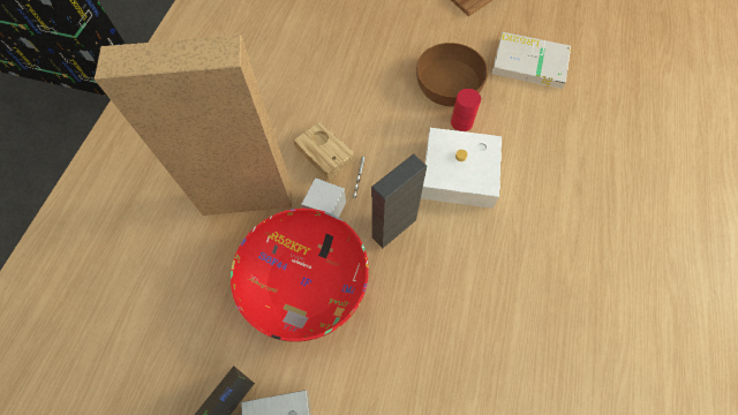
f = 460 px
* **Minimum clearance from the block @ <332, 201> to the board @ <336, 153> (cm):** 1.8
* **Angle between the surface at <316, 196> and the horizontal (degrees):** 0
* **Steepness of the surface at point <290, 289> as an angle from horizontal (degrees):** 0
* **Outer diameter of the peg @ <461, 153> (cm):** 1.3
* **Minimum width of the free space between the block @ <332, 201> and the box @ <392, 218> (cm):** 4.4
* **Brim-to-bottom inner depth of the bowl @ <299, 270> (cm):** 3.5
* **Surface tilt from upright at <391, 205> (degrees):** 0
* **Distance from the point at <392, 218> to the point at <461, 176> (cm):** 10.8
